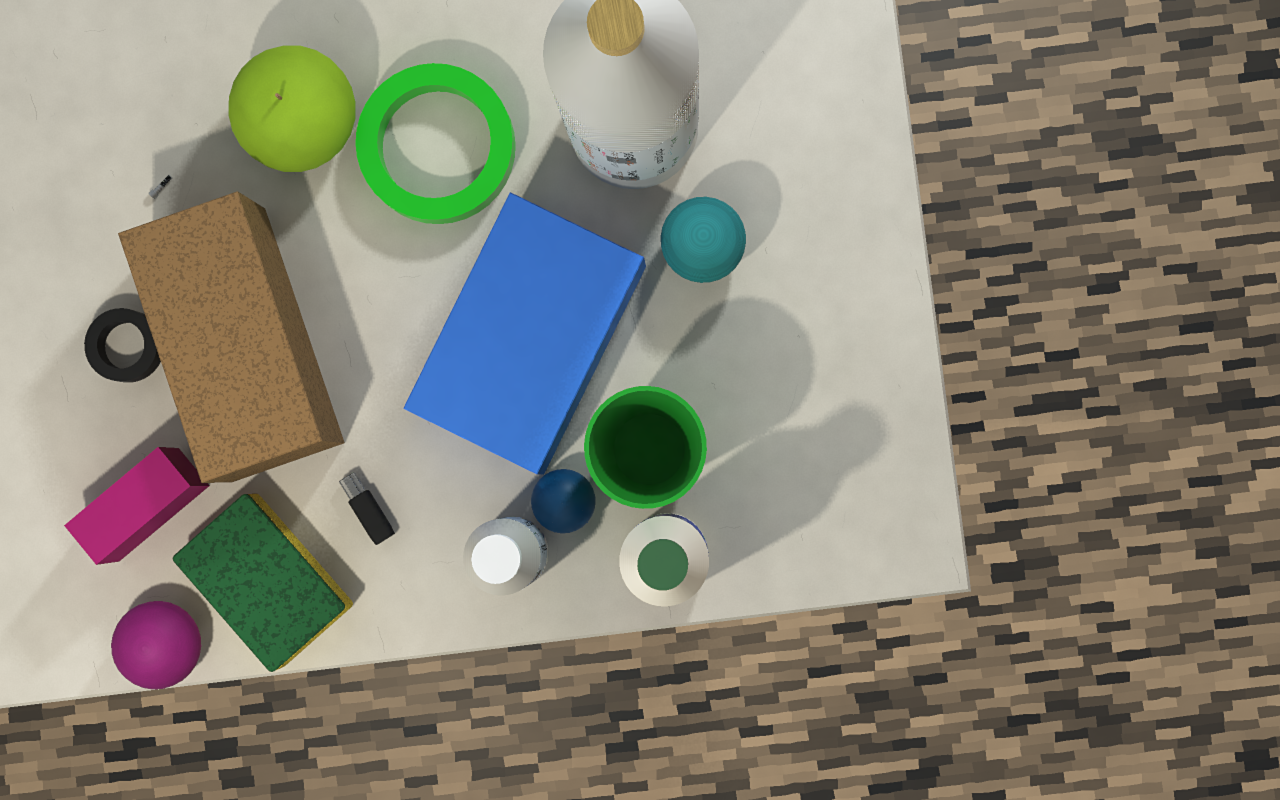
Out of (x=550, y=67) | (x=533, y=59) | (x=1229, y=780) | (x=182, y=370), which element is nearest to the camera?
(x=550, y=67)

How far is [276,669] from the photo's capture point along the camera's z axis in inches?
52.56

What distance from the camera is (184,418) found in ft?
4.241

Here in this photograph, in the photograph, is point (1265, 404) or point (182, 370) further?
point (1265, 404)

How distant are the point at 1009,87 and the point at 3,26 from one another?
988mm

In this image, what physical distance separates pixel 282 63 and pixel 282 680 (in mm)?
831

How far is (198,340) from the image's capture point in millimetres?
1294

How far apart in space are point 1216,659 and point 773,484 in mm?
770

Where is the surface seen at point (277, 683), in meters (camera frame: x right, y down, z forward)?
(-0.352, 0.275, 1.974)

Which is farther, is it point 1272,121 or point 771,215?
point 1272,121

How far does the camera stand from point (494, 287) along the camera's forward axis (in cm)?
131.5

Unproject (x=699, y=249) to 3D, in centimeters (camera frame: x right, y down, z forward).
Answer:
(3.9, -9.8, 131.7)

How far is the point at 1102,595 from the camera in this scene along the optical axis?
1.955 m

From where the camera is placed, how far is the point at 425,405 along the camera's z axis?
131.3cm

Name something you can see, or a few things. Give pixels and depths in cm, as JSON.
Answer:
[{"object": "ball", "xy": [156, 645], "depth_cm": 131.5}, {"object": "bottle", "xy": [664, 560], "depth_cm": 119.4}]

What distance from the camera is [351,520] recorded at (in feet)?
4.502

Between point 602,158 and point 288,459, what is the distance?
0.295 m

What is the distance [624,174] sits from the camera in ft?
4.299
